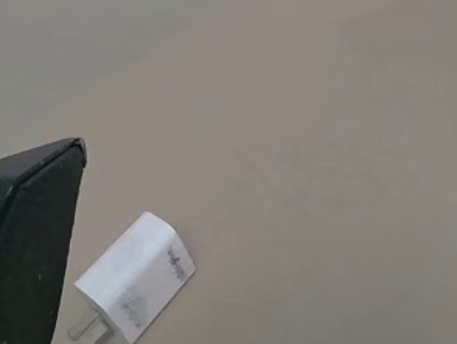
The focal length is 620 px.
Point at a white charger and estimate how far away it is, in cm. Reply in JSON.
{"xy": [146, 266], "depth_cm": 26.2}
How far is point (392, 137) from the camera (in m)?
0.317
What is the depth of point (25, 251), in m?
0.074
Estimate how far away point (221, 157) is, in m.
0.340
